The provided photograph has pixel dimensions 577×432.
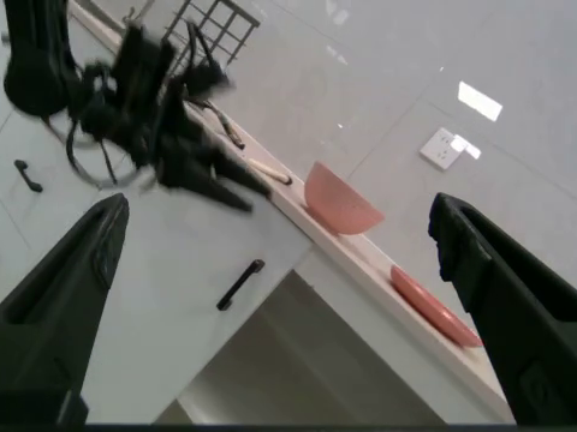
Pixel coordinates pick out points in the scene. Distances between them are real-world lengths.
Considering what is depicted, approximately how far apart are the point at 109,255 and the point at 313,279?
47.4cm

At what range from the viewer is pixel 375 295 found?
51.9cm

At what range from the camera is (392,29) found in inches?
46.48

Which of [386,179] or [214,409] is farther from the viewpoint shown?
[386,179]

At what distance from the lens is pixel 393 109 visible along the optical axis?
1151mm

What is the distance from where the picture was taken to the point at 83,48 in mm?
815

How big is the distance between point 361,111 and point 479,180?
1.231ft

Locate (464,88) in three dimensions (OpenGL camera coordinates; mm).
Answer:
(465, 341, -1090)

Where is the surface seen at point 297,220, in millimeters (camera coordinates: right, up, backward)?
(11, -6, -571)

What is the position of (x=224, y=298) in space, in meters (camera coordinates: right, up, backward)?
(-0.099, -0.125, -0.590)

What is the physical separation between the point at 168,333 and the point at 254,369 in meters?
0.26

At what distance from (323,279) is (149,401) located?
366 millimetres

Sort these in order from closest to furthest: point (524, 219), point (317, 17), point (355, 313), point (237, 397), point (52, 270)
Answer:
point (52, 270) → point (355, 313) → point (237, 397) → point (524, 219) → point (317, 17)

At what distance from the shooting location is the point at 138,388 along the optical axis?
648mm

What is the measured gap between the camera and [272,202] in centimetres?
58.9

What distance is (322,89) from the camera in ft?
4.07

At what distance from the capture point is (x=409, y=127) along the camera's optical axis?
112.9cm

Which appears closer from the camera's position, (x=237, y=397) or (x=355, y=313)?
(x=355, y=313)

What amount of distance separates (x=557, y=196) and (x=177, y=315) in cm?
91.5

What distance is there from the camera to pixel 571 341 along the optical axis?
0.07 m

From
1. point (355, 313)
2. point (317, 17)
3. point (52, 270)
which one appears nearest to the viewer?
point (52, 270)

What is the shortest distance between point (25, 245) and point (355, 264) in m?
0.71
